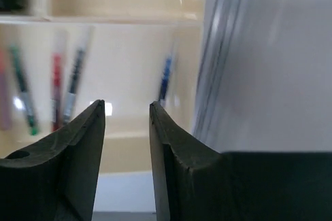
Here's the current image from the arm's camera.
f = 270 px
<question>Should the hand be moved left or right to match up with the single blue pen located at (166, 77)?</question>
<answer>Right.</answer>
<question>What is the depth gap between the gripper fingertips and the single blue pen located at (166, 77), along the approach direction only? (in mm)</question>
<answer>133 millimeters.</answer>
